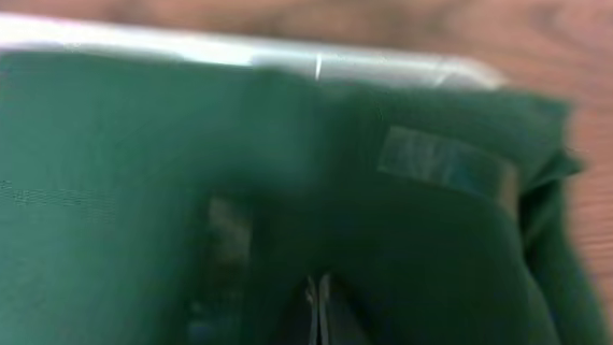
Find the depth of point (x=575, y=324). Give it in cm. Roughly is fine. Around 23cm
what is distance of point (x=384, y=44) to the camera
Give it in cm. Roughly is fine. Around 27cm
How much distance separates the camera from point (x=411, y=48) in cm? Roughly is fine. Around 27cm
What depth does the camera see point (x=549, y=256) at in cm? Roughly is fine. Around 24cm
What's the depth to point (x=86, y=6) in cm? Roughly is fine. Around 26cm
